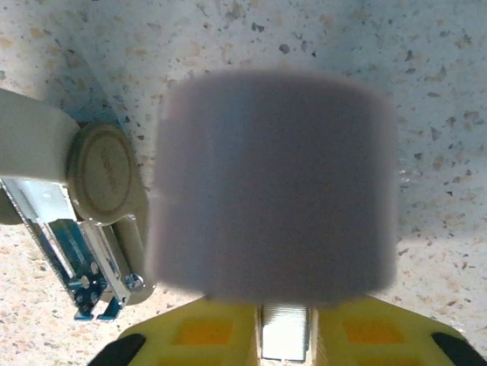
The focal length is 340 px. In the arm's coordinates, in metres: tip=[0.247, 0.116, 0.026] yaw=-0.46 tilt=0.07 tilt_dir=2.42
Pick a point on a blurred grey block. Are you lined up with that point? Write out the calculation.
Blurred grey block: at (271, 185)
Spot straight below the gripper: (286, 298)
Gap right in the image ≈ -0.002 m
Gap up in the image ≈ 0.042 m
Image right, in the arm's axes = (cos(yaw), sin(yaw)) = (cos(-0.46), sin(-0.46)) = (0.896, -0.444)
Image up, in the arm's axes = (-sin(yaw), cos(yaw)) = (0.444, 0.896)
Move = gap right · image right + gap up · image up = -0.002 · (0.896, -0.444) + 0.042 · (0.444, 0.896) = (0.017, 0.039) m
Goal = tip + move = (0.247, 0.116) + (0.017, 0.039) = (0.264, 0.155) m
Length of the move = √(0.017² + 0.039²) = 0.043 m
Lined up (within 0.02 m)? 0.043 ≥ 0.02, so no
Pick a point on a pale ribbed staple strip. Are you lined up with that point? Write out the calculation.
Pale ribbed staple strip: at (284, 334)
Spot straight below the gripper: (286, 298)
Gap right in the image ≈ 0.000 m
Gap up in the image ≈ -0.008 m
Image right, in the arm's axes = (cos(yaw), sin(yaw)) = (cos(-0.46), sin(-0.46)) = (0.896, -0.444)
Image up, in the arm's axes = (-sin(yaw), cos(yaw)) = (0.444, 0.896)
Move = gap right · image right + gap up · image up = 0.000 · (0.896, -0.444) + (-0.008) · (0.444, 0.896) = (-0.004, -0.007) m
Goal = tip + move = (0.247, 0.116) + (-0.004, -0.007) = (0.243, 0.109) m
Length of the move = √((-0.004)² + (-0.007)²) = 0.008 m
Lined up (within 0.02 m)? 0.008 < 0.02, so yes
